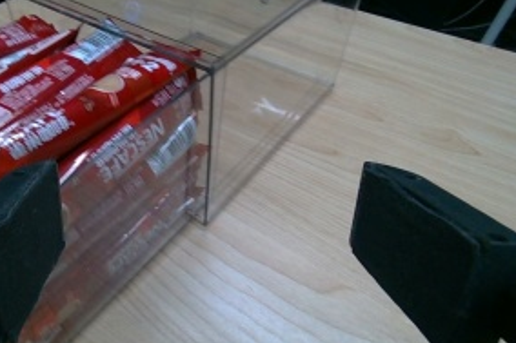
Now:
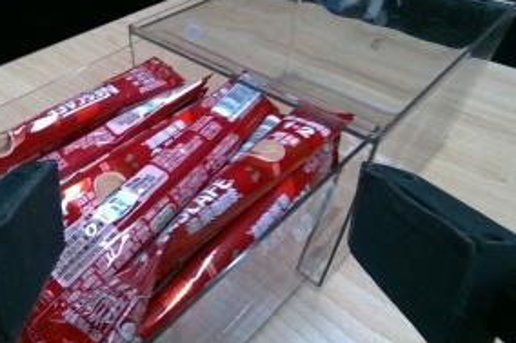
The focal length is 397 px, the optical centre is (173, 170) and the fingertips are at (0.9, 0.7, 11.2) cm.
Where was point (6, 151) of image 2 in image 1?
out of view
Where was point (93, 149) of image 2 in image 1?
out of view
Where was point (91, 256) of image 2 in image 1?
out of view
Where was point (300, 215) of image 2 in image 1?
[151, 145]
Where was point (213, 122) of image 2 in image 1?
[65, 64]
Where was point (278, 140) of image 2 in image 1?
[120, 74]
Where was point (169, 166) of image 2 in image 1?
[15, 105]
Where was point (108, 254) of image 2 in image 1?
out of view
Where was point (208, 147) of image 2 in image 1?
[58, 87]
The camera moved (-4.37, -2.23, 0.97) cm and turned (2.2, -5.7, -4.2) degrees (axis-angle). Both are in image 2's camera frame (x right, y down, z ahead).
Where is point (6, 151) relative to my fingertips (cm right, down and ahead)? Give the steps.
Match in image 1: out of view, so can't triangulate
Estimated depth ≈ 16.8 cm
Right of the camera = (x - centre x) × depth / focal length = (6 - 173) × 16.8 / 397 = -7.1 cm
Down from the camera = (y - centre y) × depth / focal length = (151 - 170) × 16.8 / 397 = -0.8 cm
Offset = (right, down, depth) - fingertips = (-7.1, -0.8, 16.8) - (0.9, 0.7, 11.2) = (-8.0, -1.5, 5.6) cm
Would closing now pinch that exact spot? no
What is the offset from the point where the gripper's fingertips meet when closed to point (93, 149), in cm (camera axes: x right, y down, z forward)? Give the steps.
Match in image 1: out of view, so can't triangulate
Estimated depth ≈ 17.9 cm
Right of the camera = (x - centre x) × depth / focal length = (93 - 173) × 17.9 / 397 = -3.6 cm
Down from the camera = (y - centre y) × depth / focal length = (149 - 170) × 17.9 / 397 = -0.9 cm
Offset = (right, down, depth) - fingertips = (-3.6, -0.9, 17.9) - (0.9, 0.7, 11.2) = (-4.5, -1.6, 6.7) cm
Would closing now pinch that exact spot? no
